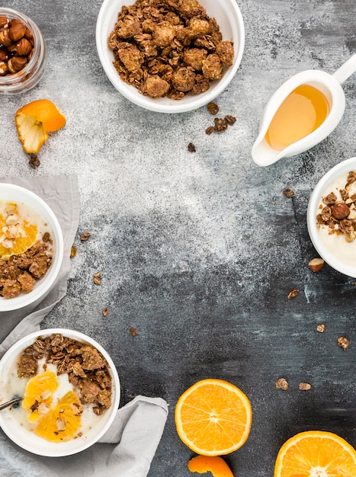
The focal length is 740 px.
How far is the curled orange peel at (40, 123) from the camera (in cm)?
75.2
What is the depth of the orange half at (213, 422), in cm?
73.3
